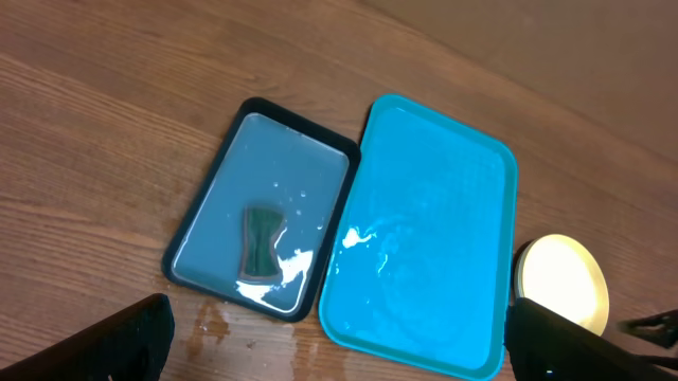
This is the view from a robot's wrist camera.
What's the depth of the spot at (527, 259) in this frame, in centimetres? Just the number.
57.1
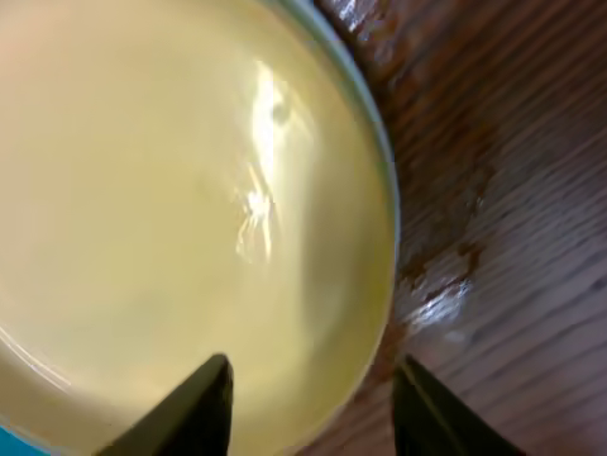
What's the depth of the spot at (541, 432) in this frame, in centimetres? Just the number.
16.5
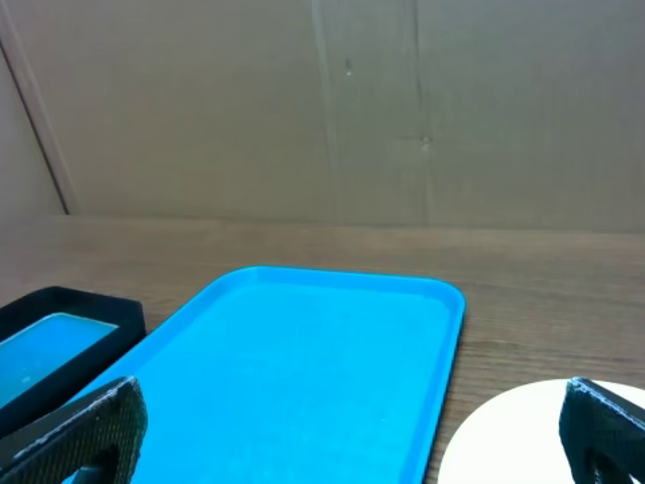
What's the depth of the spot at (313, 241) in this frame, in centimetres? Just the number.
64.3
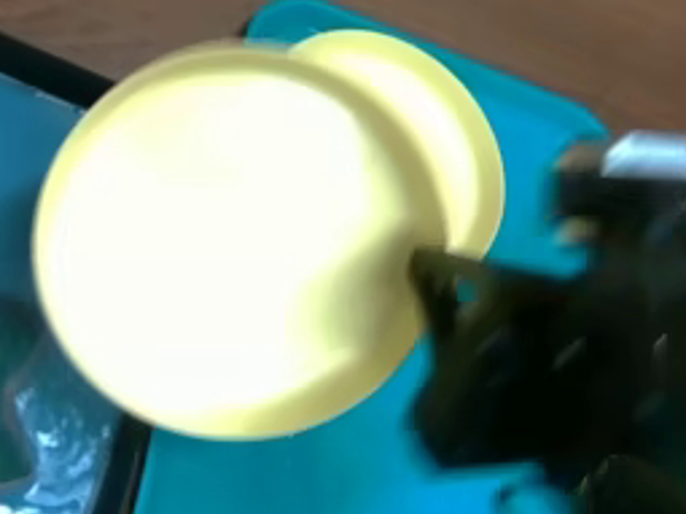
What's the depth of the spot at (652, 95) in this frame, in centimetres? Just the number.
75.1
